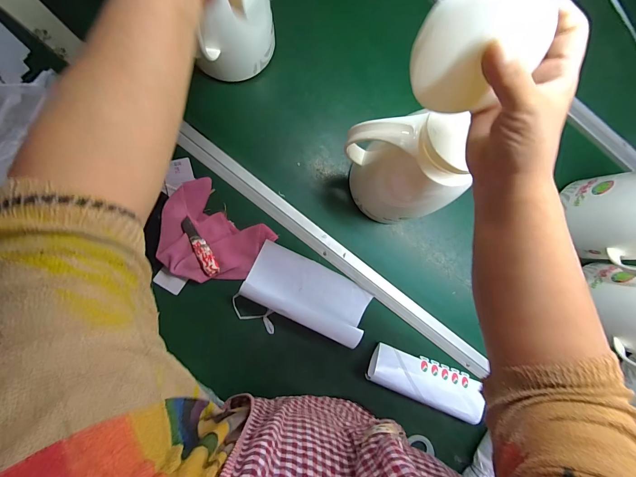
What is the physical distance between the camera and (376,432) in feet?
0.98

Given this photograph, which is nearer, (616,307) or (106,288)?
(106,288)

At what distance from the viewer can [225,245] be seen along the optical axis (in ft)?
1.78

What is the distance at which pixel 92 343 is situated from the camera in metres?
0.17

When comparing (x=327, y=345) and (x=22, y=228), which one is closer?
(x=22, y=228)

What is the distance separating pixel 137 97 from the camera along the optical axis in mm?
224

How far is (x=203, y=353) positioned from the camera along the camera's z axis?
55.9 centimetres

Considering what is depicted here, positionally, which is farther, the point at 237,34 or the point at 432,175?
the point at 237,34

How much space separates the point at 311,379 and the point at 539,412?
403mm

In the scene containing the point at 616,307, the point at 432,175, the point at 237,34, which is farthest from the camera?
the point at 616,307

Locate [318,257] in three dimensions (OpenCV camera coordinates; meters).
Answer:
(0.001, 0.037, 0.576)

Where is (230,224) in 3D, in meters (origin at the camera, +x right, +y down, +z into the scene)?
(-0.160, -0.025, 0.554)

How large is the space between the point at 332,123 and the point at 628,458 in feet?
1.88

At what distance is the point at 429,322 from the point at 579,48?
47.9cm

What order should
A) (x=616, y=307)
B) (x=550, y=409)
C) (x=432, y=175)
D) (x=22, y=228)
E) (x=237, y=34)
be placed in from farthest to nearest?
(x=616, y=307) → (x=237, y=34) → (x=432, y=175) → (x=550, y=409) → (x=22, y=228)

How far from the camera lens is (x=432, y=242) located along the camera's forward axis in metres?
0.61

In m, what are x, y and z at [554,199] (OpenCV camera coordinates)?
(0.186, -0.031, 0.237)

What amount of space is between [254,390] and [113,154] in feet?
1.58

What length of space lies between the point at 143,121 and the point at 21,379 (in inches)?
7.07

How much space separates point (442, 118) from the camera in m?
0.33

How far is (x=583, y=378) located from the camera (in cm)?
25.2

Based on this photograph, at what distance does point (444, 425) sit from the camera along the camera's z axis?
0.59 m

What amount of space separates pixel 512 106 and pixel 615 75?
0.82 meters
